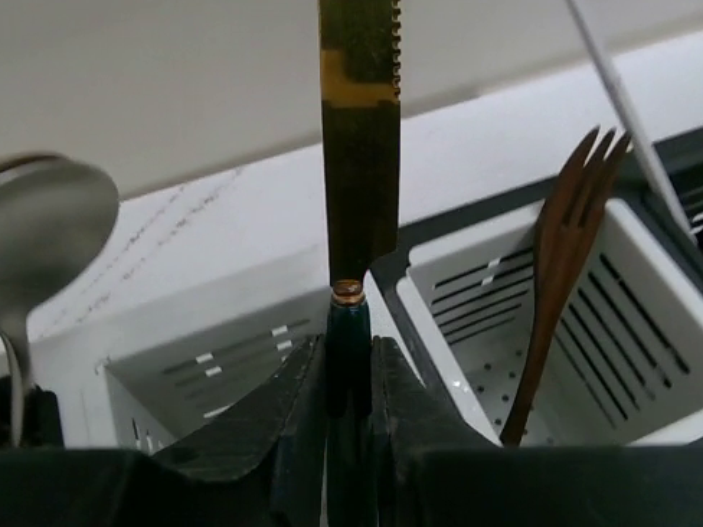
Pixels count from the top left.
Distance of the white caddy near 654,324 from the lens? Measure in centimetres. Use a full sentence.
The white caddy near 654,324 appears at a camera distance of 18.7 centimetres.
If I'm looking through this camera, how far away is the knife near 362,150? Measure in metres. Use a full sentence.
The range from the camera to the knife near 362,150 is 0.114 metres.
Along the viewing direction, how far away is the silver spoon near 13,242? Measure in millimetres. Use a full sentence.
Relative to the camera, the silver spoon near 13,242 sits at a depth of 133 millimetres.
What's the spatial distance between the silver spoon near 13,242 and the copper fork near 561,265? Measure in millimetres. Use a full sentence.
The Euclidean distance from the silver spoon near 13,242 to the copper fork near 561,265 measures 159 millimetres.
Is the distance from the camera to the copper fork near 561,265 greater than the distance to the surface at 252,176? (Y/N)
N
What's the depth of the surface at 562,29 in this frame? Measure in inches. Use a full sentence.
The surface at 562,29 sits 15.5 inches from the camera.
